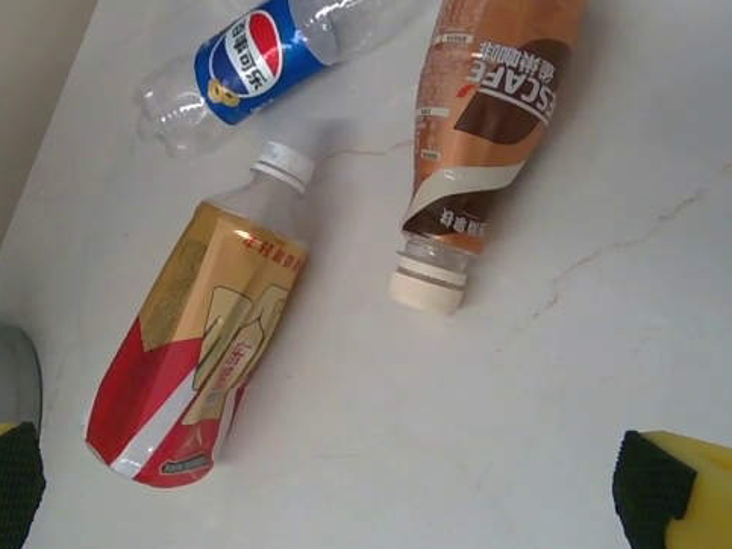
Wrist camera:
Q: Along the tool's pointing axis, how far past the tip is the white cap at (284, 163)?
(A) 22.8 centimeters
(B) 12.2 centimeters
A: A
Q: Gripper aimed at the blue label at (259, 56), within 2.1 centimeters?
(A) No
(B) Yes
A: A
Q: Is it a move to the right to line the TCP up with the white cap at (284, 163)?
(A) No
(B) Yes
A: A
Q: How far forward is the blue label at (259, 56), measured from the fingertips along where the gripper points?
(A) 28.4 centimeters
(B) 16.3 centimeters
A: A
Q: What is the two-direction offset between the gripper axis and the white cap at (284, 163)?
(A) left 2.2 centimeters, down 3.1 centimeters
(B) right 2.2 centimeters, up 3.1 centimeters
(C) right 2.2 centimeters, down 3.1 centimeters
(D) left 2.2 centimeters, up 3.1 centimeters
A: A
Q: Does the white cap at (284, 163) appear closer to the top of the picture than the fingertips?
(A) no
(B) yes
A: B
